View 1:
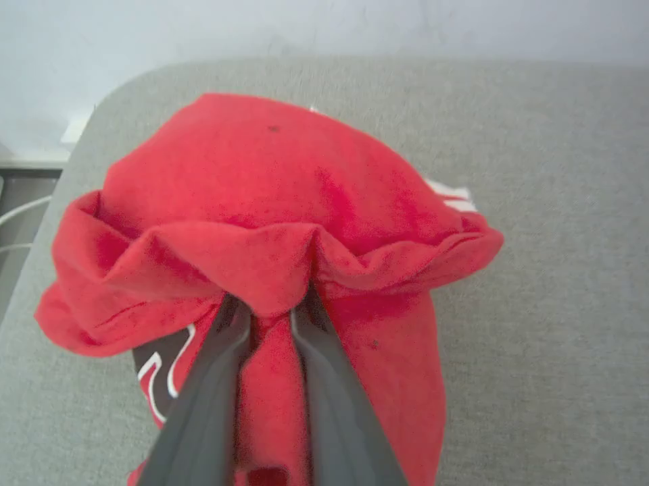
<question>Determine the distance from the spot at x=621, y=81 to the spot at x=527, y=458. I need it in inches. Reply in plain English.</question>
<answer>It comes to 11.3 inches.</answer>
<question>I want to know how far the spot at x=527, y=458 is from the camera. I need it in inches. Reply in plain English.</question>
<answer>Roughly 5.9 inches.</answer>
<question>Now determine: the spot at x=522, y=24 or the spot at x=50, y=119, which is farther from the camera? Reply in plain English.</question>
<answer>The spot at x=50, y=119 is the more distant one.</answer>
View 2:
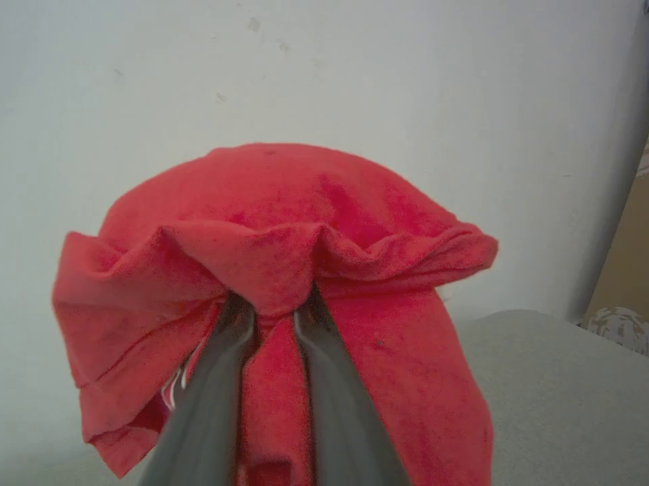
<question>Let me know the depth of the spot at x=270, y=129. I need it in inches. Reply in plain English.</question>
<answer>The depth is 18.8 inches.</answer>
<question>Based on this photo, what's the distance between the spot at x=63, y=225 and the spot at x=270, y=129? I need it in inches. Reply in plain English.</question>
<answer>Close to 12.0 inches.</answer>
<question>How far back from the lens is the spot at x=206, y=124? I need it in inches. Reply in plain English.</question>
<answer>Roughly 17.1 inches.</answer>
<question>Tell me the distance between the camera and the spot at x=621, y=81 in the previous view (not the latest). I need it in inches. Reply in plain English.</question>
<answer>Approximately 10.7 inches.</answer>
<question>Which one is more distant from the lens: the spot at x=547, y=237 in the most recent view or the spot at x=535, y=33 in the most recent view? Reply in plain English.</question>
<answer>That's the spot at x=547, y=237 in the most recent view.</answer>
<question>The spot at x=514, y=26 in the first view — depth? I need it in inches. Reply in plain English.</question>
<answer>14.5 inches.</answer>
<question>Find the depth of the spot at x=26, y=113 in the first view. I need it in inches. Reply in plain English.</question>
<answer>The spot at x=26, y=113 in the first view sits about 20.5 inches away.</answer>
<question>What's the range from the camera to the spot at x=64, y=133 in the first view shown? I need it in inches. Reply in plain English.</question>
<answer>The depth is 22.3 inches.</answer>
